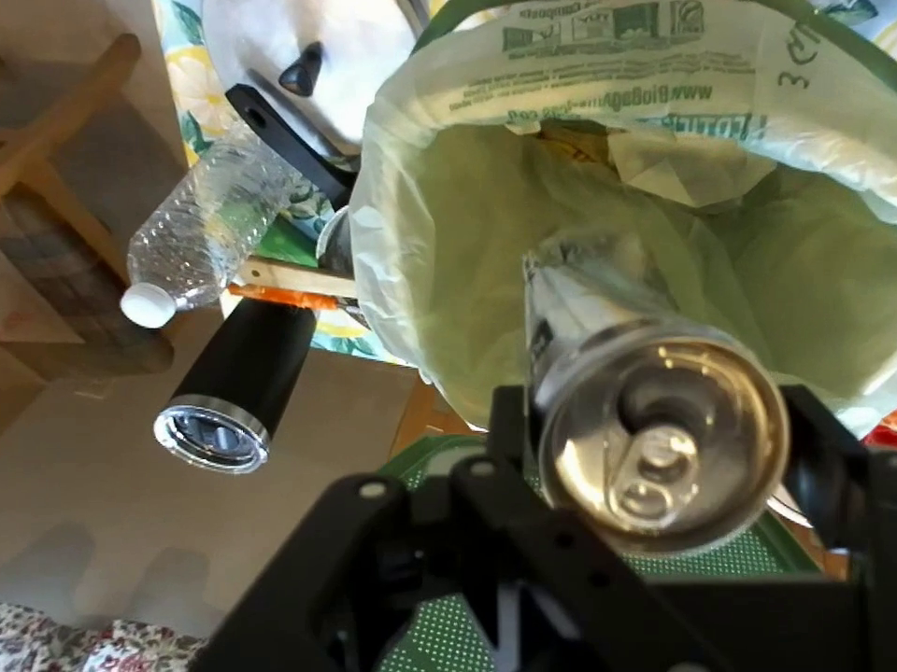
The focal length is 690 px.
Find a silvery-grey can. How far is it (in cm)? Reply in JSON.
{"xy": [662, 451], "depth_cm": 14.5}
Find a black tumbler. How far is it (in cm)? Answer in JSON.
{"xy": [219, 418], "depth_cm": 54.7}
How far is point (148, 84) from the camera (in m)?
1.374
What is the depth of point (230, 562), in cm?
136.0
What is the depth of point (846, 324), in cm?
36.3
